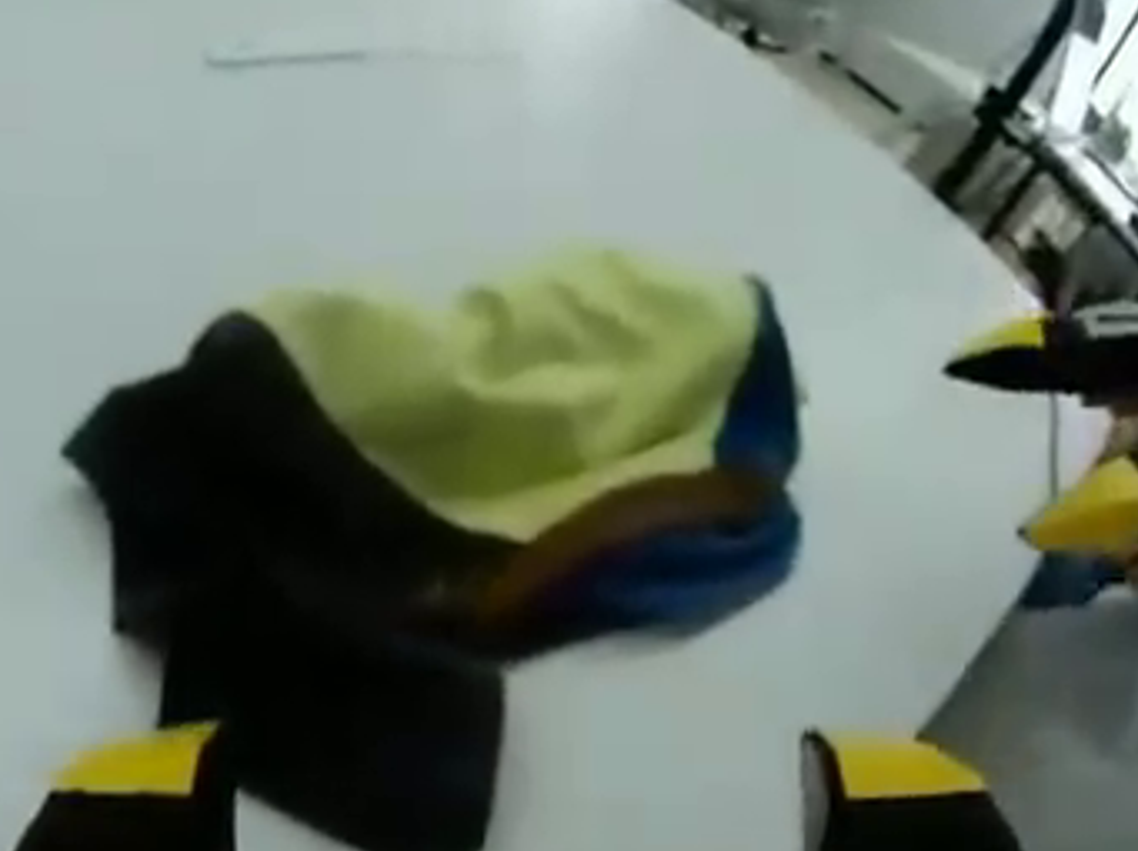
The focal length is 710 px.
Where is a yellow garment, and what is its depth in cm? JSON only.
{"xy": [569, 382], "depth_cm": 25.1}
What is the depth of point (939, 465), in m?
0.372
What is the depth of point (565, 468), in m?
0.249
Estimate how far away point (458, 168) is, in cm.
41.7
